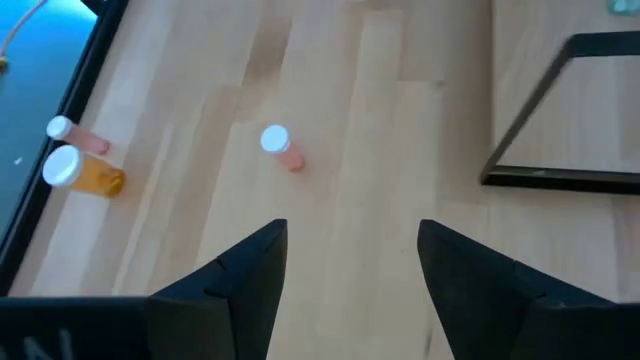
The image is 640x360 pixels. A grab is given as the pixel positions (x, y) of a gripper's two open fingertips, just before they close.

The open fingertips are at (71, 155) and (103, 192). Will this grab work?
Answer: Yes

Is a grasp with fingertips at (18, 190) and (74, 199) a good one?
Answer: No

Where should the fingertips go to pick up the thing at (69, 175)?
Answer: [[71, 201], [100, 148]]

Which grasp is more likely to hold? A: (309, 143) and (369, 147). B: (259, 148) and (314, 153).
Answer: B

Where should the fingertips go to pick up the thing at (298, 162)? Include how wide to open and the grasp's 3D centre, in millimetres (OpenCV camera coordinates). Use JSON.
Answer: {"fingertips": [[267, 167], [303, 136]], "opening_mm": 47, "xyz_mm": [-37, -31, 322]}

